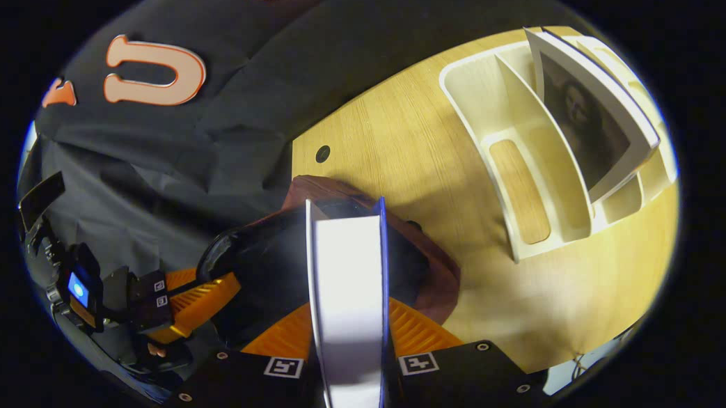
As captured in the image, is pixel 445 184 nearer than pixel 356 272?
No

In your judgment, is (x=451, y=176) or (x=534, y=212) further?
(x=451, y=176)

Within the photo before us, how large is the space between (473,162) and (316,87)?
38.4cm

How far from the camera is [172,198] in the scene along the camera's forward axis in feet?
1.725

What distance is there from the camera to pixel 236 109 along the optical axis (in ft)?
1.497

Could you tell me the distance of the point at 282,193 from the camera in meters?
0.707

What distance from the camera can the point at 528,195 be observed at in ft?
0.899

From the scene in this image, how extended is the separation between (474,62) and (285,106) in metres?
0.463

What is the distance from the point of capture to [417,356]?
0.226 ft

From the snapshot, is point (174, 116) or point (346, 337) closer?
point (346, 337)

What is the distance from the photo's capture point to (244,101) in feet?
1.420

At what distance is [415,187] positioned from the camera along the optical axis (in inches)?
16.13

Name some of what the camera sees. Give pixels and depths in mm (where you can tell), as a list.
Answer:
- blue-covered book [347,306]: 99 mm
- maroon fabric schoolbag [397,257]

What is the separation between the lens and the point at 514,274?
0.872 ft

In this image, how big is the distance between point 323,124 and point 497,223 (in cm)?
53.5

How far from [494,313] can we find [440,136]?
362 millimetres

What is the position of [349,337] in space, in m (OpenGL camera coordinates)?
(-0.005, -0.075, -0.095)

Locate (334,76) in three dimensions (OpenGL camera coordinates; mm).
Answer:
(-57, 324, -431)
